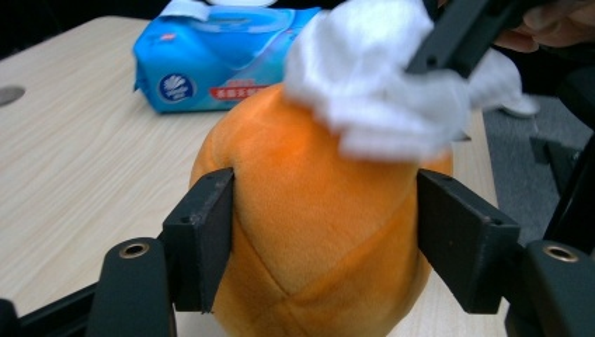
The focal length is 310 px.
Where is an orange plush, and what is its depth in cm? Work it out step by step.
Location: (324, 277)
Edges: (233, 216), (416, 204)
Size in the image = √((416 - 233)² + (216 - 204)²) = 183 px
Real size ≈ 5.3 cm
Distance = focal length × real size / size in the image = 310 × 5.3 / 183 = 9.0 cm
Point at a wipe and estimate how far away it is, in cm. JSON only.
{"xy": [395, 113], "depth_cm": 8.1}
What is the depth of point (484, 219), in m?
0.067
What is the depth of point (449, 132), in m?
0.079
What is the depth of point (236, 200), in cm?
8.6
